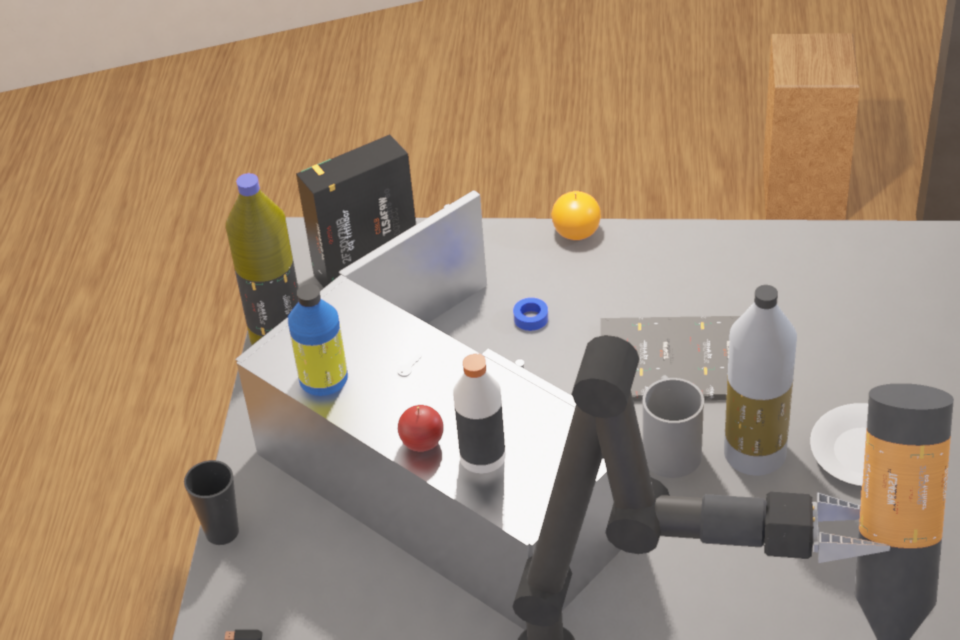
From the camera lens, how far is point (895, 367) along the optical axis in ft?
8.568

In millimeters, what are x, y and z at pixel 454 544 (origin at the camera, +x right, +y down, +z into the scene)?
(-33, 292, 2311)

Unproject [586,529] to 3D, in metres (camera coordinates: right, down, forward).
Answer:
(0.137, 0.269, 2.284)

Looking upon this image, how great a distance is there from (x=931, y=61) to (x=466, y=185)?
1.241 meters

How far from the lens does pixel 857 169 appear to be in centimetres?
421.1

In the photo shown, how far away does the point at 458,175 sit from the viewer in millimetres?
4286

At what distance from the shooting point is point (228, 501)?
2392 millimetres

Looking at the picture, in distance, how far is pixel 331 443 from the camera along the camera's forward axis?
238.2 centimetres

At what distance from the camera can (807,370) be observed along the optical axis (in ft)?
8.589

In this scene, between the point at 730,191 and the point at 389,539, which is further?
the point at 730,191

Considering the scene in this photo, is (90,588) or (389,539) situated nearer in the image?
(389,539)

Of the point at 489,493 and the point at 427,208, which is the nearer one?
the point at 489,493

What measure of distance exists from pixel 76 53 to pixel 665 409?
8.619 feet

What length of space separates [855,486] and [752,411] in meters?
0.197

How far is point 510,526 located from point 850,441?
1.908ft

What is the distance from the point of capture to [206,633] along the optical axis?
2346 mm

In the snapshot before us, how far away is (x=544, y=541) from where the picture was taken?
2.076 meters
